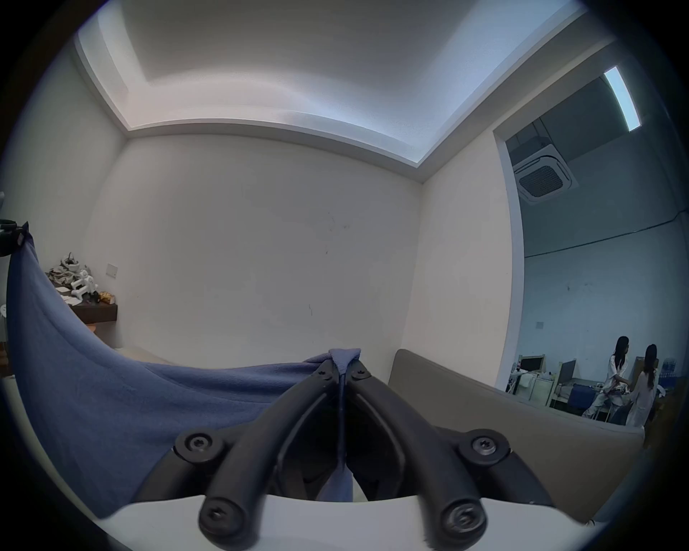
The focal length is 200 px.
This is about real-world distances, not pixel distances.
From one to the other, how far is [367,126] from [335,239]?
109.0cm

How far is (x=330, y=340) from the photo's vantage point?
1.29m

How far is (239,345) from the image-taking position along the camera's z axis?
116.3cm

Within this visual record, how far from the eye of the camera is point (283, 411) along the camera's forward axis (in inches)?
2.43

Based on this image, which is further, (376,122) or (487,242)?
(376,122)

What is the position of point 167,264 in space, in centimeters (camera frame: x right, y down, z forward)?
(-127.5, -8.3, 109.2)

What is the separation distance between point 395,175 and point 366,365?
4.941 feet

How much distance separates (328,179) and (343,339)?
3.793 feet

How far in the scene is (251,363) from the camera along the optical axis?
1166 mm

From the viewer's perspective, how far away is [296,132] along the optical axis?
1.25 meters

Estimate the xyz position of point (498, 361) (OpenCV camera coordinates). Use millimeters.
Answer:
(602, 333, 603)

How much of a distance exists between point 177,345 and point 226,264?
0.70 metres

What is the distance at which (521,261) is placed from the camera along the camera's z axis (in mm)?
655

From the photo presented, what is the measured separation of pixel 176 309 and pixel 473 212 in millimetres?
1968

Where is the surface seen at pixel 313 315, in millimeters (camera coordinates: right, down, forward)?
(-205, 257, 1288)

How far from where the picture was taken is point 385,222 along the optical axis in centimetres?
146.3

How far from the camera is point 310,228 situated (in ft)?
4.40

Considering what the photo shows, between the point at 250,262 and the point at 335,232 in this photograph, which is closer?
the point at 250,262

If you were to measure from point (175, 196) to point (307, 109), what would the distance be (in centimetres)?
129.6

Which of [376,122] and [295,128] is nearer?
[295,128]

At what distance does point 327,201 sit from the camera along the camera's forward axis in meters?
1.39
